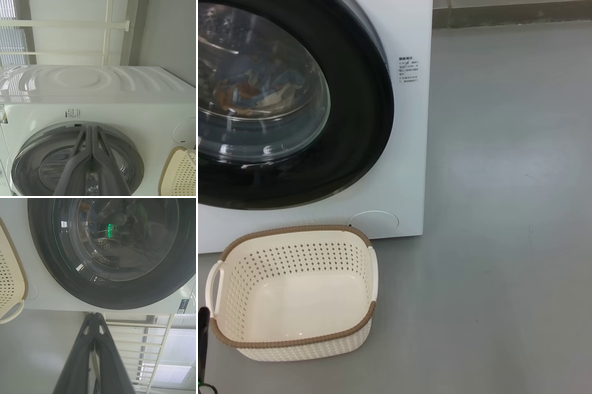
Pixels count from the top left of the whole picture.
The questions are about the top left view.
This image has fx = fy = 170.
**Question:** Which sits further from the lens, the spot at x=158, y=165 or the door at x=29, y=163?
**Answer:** That would be the spot at x=158, y=165.

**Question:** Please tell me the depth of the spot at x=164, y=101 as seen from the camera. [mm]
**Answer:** Estimated at 514 millimetres.

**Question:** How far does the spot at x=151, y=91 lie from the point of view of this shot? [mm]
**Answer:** About 563 millimetres.

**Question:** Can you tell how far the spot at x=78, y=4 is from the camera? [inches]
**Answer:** The spot at x=78, y=4 sits about 45.4 inches away.

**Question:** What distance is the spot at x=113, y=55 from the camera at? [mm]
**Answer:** About 1353 millimetres.

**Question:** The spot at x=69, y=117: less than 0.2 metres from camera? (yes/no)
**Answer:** no

